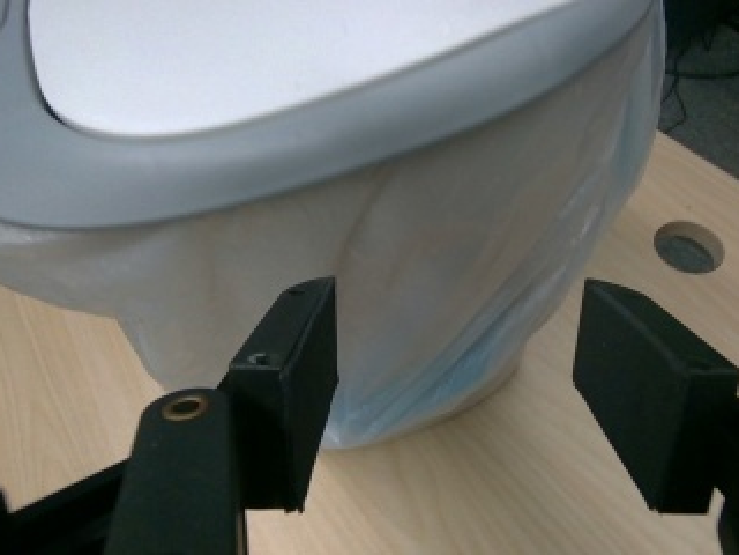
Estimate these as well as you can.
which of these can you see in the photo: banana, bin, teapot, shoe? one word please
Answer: bin
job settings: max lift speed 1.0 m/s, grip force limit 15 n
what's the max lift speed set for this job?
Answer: 1.0 m/s
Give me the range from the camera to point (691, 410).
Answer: 6.6 cm
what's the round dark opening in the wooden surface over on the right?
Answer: it's a round hole cut through the tabletop, like one for cables.
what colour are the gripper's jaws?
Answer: the gripper's jaws are black.
